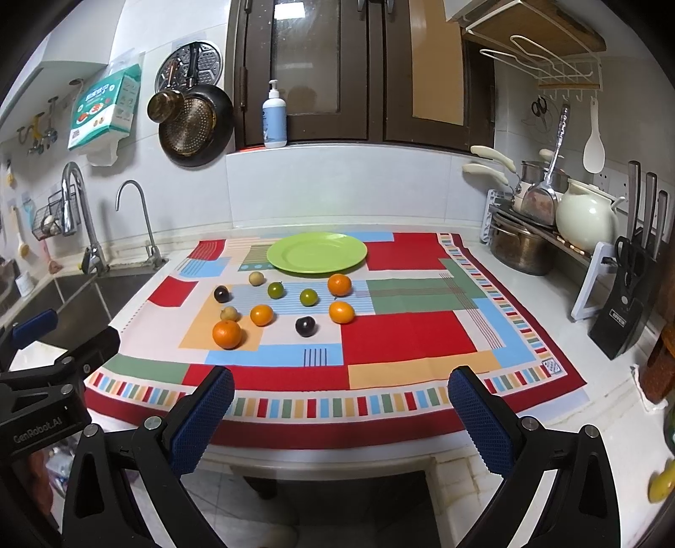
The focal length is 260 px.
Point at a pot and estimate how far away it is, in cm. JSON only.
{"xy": [519, 248], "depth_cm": 51.9}
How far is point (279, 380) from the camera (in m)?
0.29
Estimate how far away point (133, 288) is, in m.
0.58
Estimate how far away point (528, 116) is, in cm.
47.7
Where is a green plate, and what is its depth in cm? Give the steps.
Pixel: (310, 252)
Opposite edges: (267, 253), (366, 253)
Apparent span = 366 − 267 = 99 px
Physical span ≈ 21.9 cm
Distance from the camera = focal length × physical span ÷ apparent span = 260 × 21.9 ÷ 99 = 57.5 cm
